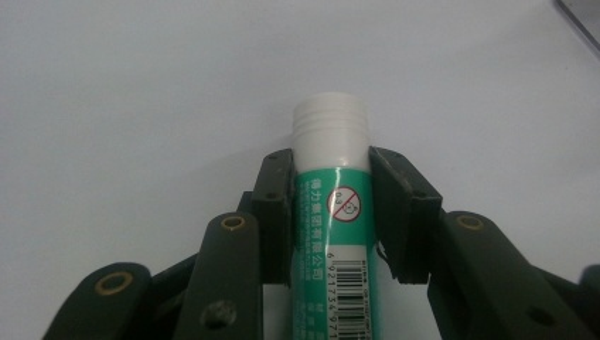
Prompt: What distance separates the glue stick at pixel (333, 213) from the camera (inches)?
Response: 3.4 in.

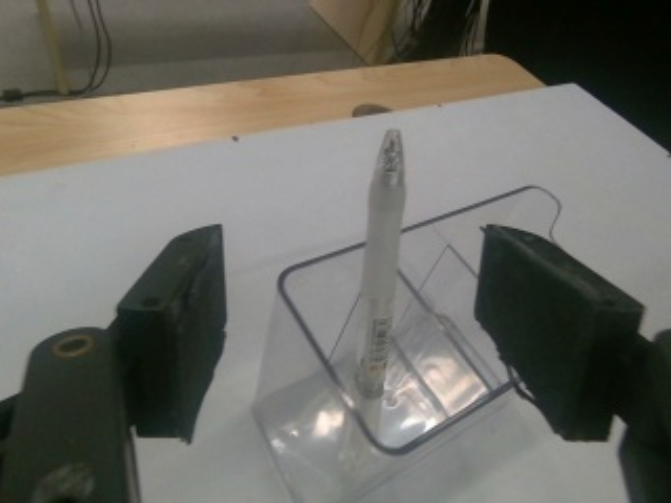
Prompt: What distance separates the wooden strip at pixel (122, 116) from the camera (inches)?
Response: 14.0 in.

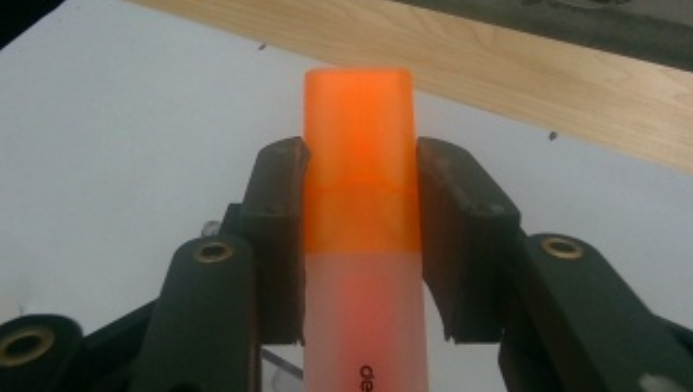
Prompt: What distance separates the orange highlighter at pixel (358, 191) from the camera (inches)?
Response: 3.4 in.

